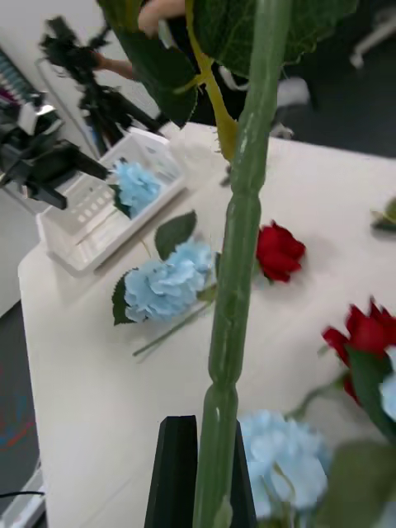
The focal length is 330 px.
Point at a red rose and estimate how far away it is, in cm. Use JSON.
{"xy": [276, 252], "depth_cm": 42.8}
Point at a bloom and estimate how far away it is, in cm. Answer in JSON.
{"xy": [157, 290], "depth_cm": 52.1}
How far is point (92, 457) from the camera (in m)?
0.462
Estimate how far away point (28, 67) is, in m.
1.997
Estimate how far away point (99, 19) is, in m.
2.088
